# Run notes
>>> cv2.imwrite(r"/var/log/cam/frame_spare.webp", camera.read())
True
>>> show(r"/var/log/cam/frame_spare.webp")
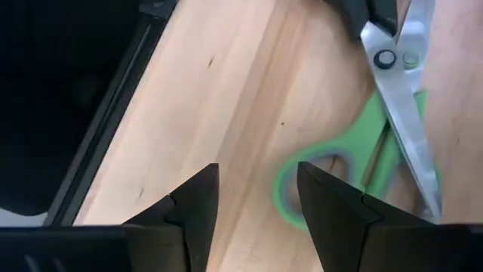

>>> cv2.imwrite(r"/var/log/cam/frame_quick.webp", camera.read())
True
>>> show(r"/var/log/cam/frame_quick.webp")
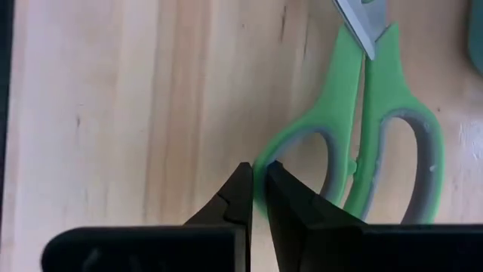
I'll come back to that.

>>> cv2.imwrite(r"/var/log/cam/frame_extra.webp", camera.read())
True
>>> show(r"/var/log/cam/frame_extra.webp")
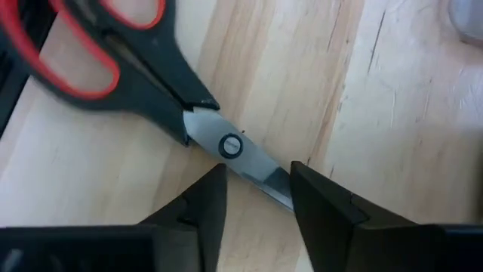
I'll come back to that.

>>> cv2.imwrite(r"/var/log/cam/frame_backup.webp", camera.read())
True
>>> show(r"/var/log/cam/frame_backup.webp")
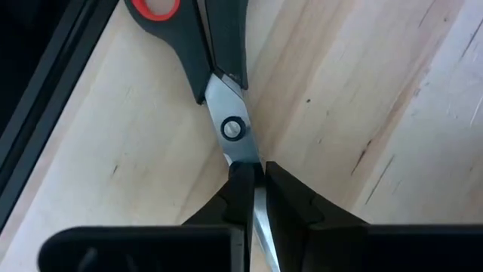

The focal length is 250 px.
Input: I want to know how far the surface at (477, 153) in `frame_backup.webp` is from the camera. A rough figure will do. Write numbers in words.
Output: Eighty-eight millimetres.
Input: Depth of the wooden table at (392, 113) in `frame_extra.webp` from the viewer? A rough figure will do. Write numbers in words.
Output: One hundred eighteen millimetres.
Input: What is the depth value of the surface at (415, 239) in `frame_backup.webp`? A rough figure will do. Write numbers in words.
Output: Thirty-four millimetres.
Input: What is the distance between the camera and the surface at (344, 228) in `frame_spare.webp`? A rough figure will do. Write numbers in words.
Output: Sixty-nine millimetres.
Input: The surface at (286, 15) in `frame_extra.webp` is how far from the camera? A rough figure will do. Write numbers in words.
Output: One hundred nineteen millimetres.
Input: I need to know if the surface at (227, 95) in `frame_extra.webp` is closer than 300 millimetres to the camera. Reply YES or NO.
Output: YES.
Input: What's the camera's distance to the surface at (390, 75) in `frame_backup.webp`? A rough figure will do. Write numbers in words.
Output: Eighty-eight millimetres.
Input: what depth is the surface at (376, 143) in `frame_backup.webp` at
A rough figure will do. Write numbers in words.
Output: Eighty-nine millimetres.
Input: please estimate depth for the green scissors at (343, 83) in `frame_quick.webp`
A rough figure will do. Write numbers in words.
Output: One hundred millimetres.
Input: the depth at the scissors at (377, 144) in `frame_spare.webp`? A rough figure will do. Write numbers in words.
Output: One hundred twenty-six millimetres.
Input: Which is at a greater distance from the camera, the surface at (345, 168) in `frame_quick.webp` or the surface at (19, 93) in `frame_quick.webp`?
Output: The surface at (19, 93) in `frame_quick.webp`.
